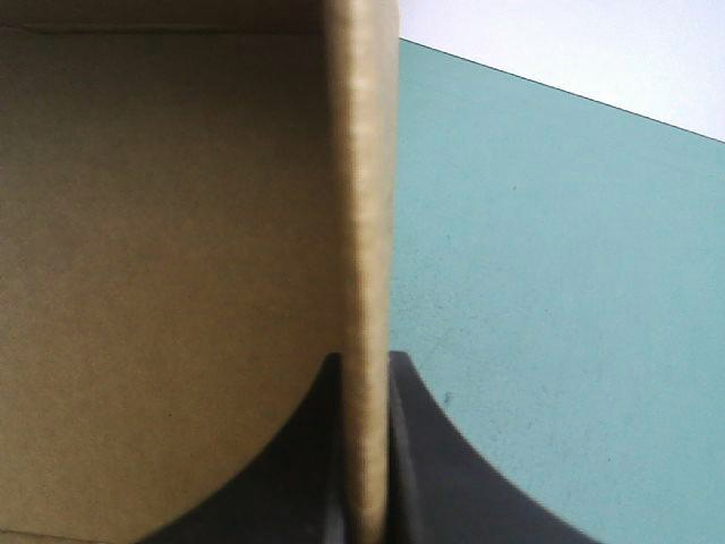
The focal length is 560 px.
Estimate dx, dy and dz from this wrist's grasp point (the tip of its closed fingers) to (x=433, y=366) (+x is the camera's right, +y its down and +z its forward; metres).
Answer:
(0.059, 0.068, 0.344)

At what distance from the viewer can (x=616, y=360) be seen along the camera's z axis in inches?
18.90

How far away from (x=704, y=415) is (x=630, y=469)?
0.083m

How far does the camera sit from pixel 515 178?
55.5 centimetres

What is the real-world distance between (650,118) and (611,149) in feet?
0.234

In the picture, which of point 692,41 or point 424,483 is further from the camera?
point 692,41

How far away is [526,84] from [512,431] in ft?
1.200

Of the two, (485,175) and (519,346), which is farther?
(485,175)

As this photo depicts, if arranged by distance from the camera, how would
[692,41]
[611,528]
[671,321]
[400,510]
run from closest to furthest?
[400,510], [611,528], [671,321], [692,41]

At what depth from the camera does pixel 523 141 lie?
0.576 meters

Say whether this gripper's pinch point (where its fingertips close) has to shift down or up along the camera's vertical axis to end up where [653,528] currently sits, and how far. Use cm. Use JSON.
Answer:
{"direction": "down", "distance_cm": 18.0}

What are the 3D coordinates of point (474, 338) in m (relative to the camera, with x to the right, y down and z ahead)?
(0.097, 0.079, 0.480)

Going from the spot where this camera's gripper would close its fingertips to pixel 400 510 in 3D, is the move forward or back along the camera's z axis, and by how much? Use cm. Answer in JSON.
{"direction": "back", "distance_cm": 5.2}

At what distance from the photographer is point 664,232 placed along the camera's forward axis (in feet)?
1.773

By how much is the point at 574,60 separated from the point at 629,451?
0.400 meters

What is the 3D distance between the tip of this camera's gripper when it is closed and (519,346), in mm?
385

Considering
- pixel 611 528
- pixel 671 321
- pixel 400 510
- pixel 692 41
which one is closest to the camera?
pixel 400 510

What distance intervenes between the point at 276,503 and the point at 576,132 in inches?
23.19

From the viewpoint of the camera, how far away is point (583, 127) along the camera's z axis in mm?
590

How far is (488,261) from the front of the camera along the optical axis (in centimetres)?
51.3

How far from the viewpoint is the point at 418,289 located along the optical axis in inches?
19.51

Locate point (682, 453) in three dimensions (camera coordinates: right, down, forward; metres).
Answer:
(0.256, 0.166, 0.450)

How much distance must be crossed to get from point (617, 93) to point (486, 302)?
0.974 ft

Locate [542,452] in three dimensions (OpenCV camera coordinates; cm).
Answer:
(14.2, 16.2, 44.3)

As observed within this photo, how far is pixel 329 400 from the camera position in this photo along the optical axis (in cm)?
9.6

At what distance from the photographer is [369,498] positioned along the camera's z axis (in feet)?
0.263
